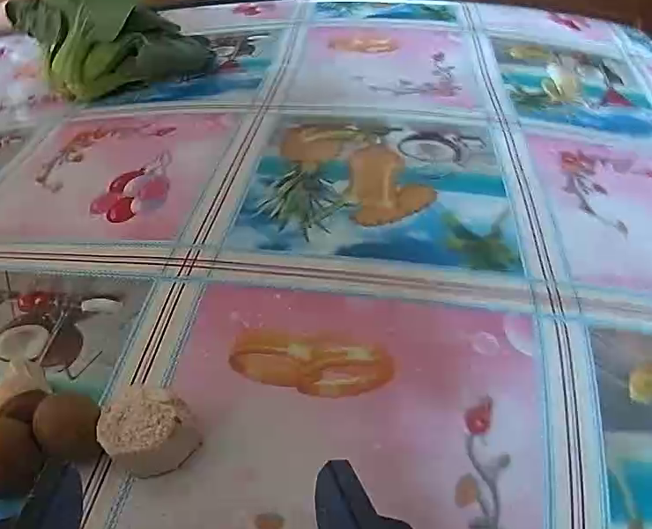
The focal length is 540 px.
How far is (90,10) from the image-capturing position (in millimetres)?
314

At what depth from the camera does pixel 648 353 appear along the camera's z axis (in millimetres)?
177

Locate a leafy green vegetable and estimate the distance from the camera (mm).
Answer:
(108,40), 324 mm

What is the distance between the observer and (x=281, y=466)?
0.147 m

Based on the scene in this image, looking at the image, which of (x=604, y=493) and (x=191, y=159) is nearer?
(x=604, y=493)

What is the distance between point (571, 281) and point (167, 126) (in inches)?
9.19

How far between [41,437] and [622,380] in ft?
0.626

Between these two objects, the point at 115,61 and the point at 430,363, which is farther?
the point at 115,61

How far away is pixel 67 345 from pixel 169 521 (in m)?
0.082

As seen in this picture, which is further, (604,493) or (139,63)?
(139,63)

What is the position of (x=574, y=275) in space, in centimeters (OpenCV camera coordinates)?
(10.3, 0.2, 20.7)

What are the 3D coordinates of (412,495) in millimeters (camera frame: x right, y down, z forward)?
(26, 63, 140)

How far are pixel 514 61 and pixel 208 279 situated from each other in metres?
0.299

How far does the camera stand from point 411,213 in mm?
236

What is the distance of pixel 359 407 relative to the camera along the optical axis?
0.532 feet

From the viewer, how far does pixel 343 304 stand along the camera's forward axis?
0.195m

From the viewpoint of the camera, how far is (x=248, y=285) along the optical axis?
0.202 m

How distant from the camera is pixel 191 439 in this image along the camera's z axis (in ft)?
0.478
